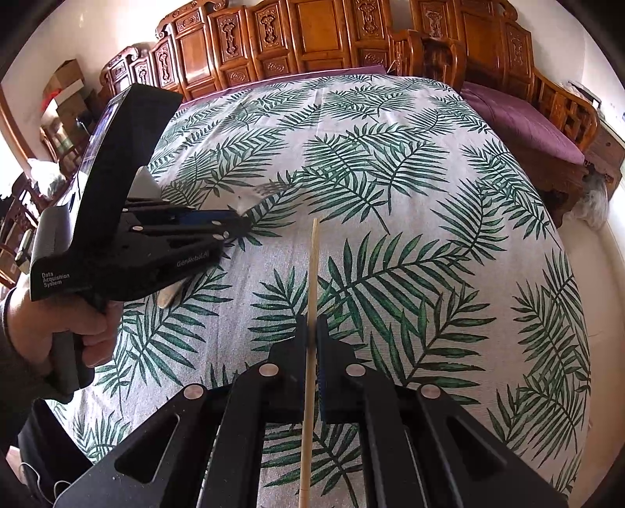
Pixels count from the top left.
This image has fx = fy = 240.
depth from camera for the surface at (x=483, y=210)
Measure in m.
Roughly 0.190 meters.
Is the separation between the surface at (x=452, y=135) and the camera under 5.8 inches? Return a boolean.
false
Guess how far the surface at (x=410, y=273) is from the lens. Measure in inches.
The camera is 6.7 inches from the surface at (x=410, y=273).
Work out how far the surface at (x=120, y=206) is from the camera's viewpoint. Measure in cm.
The depth is 8.4 centimeters.
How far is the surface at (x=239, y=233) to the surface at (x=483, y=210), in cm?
Just about 23.6 centimeters.
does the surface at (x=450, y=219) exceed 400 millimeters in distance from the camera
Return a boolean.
false
